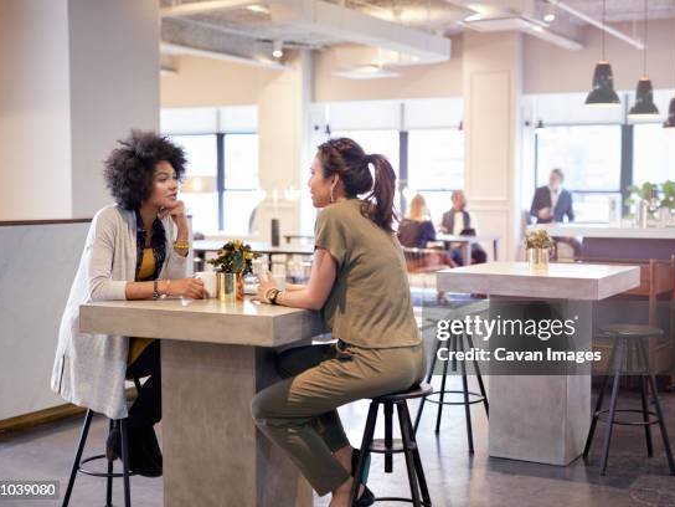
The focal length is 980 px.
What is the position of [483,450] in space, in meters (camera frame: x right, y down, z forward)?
(0.72, 0.98, 4.84)

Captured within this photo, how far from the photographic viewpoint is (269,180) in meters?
13.9

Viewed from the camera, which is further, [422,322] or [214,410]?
[422,322]

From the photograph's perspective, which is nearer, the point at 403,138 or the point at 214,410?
the point at 214,410

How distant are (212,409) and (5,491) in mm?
1411

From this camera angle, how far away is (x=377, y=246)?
10.5 feet

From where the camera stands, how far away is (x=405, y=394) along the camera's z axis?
3.19m

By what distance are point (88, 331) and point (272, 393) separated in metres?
0.72

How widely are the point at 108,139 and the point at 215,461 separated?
3.40m

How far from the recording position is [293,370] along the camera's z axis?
3.33 metres

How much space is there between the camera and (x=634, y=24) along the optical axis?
11506 mm

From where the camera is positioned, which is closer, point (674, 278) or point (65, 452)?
point (65, 452)

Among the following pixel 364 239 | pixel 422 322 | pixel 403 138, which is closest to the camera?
pixel 364 239

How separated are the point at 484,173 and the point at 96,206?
24.3ft

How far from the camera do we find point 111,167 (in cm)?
372

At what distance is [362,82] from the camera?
1379cm

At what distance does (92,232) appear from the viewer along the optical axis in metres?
3.60

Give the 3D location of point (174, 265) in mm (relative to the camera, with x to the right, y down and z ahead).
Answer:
(-638, 46, 3835)

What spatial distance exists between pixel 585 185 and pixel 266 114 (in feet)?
15.6

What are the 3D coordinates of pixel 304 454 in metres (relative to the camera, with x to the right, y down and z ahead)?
(-0.11, 0.65, 3.16)

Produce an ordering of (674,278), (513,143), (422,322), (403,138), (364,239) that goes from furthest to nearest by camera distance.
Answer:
1. (403,138)
2. (513,143)
3. (422,322)
4. (674,278)
5. (364,239)

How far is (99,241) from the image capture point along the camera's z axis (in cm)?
357

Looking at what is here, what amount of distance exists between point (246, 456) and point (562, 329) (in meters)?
1.91
